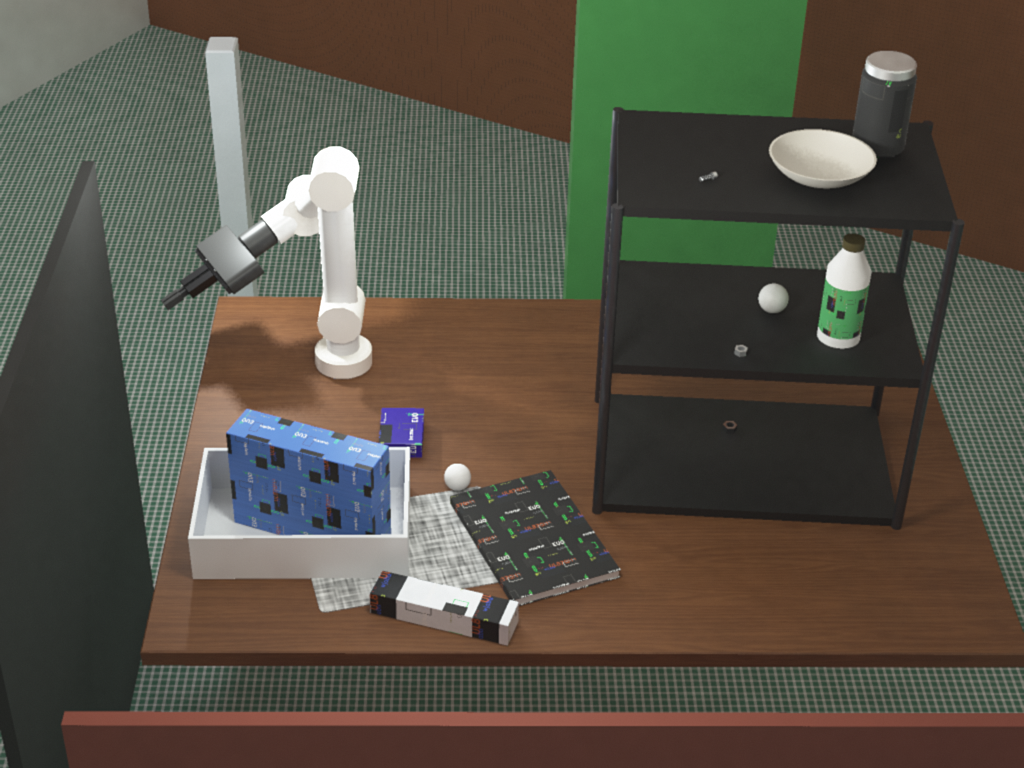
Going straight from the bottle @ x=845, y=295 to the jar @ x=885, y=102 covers 0.27 metres.
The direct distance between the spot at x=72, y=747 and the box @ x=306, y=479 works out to 0.59 metres.
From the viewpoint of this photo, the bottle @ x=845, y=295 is 2.35 metres away.
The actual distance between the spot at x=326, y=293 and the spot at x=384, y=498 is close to 0.45 metres.
